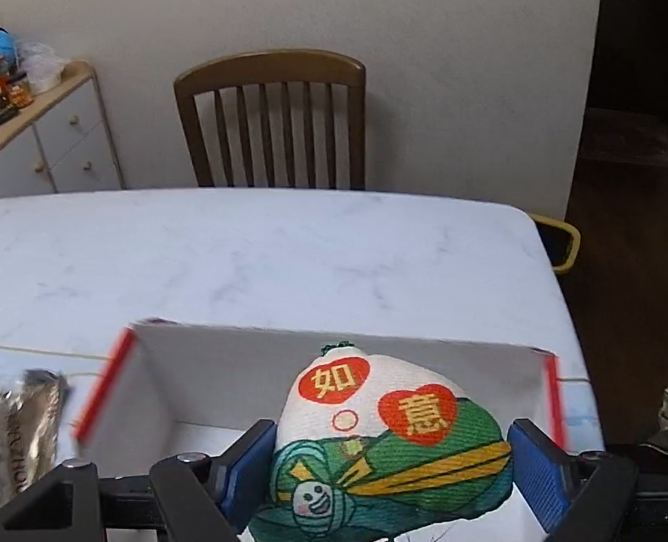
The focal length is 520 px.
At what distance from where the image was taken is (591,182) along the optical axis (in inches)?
81.45

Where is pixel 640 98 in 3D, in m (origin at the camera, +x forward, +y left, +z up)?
(2.524, -1.718, 1.026)

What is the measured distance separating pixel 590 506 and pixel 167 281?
0.53 m

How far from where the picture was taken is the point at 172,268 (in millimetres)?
566

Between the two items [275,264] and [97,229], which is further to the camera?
[97,229]

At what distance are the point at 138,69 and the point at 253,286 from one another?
39.97 inches

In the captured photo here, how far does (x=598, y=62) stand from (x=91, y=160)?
98.45 inches

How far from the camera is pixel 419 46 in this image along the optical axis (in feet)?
3.79

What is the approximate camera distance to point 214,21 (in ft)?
3.83

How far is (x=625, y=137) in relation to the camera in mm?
2396

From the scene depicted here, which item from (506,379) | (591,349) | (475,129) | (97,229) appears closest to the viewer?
(506,379)

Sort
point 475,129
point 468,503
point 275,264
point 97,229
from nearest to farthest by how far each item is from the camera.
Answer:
point 468,503
point 275,264
point 97,229
point 475,129

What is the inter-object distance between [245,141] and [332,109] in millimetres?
229

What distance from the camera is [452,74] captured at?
1186 mm

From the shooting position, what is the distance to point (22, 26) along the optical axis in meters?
1.18

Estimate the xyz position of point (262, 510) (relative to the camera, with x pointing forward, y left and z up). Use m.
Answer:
(0.118, 0.019, -0.058)

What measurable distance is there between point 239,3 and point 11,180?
0.66 metres

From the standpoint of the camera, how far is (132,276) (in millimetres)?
561

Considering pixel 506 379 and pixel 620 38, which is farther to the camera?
pixel 620 38

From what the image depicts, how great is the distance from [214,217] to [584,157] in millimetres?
2121

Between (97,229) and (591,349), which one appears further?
(591,349)

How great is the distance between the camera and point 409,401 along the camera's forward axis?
0.13 m

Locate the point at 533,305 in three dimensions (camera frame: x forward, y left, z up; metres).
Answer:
(0.473, -0.188, -0.032)
